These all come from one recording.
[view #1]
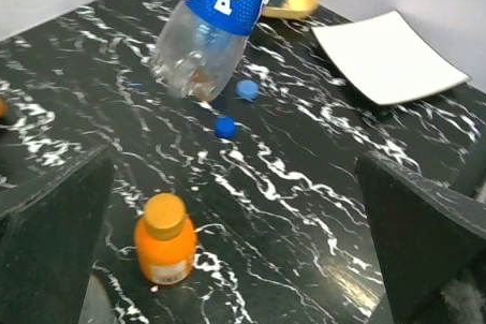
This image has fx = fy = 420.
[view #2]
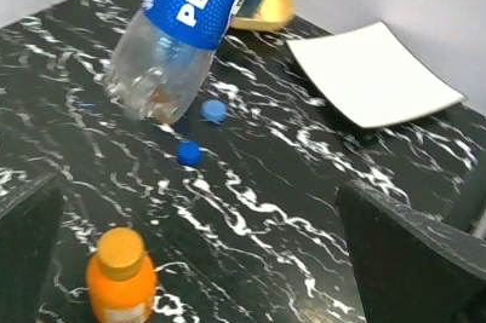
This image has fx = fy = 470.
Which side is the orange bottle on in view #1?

Left

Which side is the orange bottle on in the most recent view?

Left

